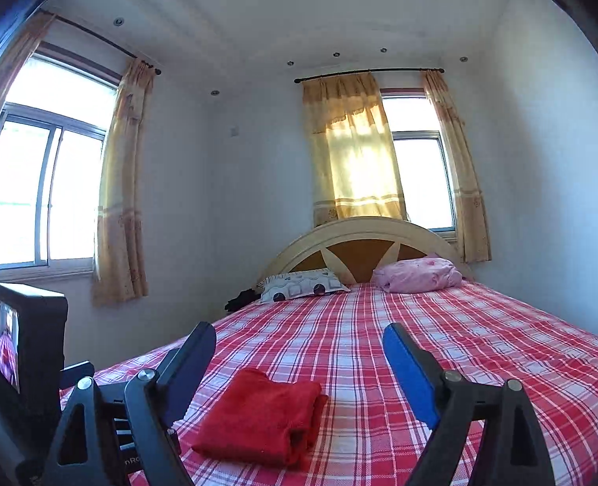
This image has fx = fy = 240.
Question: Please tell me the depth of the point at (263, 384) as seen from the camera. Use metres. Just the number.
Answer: 0.471

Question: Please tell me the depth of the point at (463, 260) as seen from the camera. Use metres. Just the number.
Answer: 1.663

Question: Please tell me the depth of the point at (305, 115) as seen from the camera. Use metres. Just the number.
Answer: 2.114

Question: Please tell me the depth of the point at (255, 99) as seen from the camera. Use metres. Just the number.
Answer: 2.316

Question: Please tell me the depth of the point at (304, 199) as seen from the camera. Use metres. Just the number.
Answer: 2.151

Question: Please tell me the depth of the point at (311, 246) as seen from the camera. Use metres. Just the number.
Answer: 2.068

